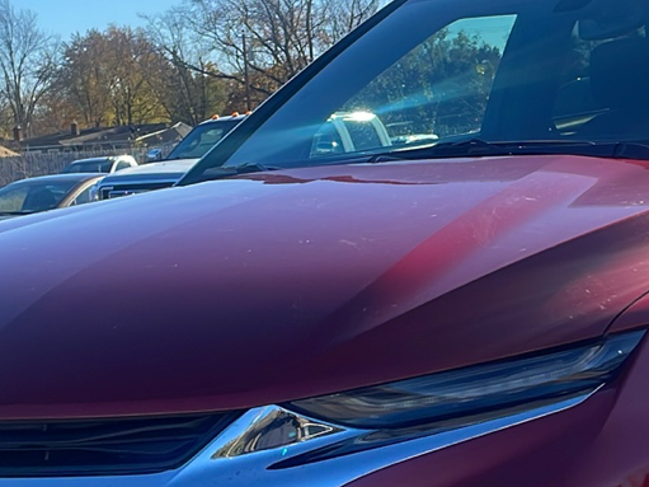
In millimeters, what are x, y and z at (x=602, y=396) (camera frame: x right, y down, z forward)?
(394, 216, 2157)

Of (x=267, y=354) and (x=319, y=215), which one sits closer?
(x=267, y=354)

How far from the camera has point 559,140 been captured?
3.32 metres

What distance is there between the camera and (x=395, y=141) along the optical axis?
3.72 meters

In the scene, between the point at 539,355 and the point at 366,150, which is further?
the point at 366,150

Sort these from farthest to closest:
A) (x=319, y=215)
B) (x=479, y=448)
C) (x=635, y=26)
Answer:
(x=635, y=26) → (x=319, y=215) → (x=479, y=448)

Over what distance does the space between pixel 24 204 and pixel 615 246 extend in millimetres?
23427

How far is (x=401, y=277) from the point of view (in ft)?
7.72

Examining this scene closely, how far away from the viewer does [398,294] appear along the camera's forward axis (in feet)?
7.56

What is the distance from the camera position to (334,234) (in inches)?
104

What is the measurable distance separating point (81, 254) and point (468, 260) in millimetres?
753

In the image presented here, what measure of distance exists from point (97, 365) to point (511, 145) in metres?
1.35

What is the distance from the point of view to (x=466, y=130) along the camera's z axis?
3.64 metres

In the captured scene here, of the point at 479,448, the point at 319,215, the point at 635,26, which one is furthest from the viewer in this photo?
the point at 635,26

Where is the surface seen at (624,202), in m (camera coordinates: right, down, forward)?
(0.52, -0.07, 2.63)

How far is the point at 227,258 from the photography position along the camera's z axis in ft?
8.50

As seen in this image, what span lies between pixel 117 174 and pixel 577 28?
1068 centimetres

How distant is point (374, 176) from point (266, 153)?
0.72 meters

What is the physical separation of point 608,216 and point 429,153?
3.22ft

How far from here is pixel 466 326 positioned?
7.26 ft

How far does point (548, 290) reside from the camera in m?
2.28

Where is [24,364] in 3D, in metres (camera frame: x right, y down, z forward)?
(-0.44, 0.18, 2.37)
